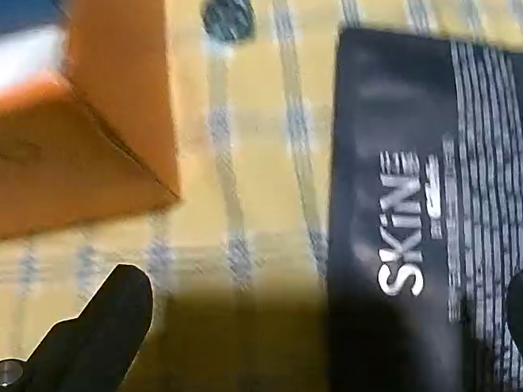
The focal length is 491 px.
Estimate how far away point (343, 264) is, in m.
0.155
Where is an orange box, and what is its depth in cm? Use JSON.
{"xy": [127, 72], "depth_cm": 13.3}
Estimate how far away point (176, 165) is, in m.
0.176
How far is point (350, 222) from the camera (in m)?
0.161
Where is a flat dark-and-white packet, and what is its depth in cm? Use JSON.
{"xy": [450, 231], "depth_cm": 16.2}
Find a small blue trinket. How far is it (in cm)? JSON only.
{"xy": [226, 14], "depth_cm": 19.3}
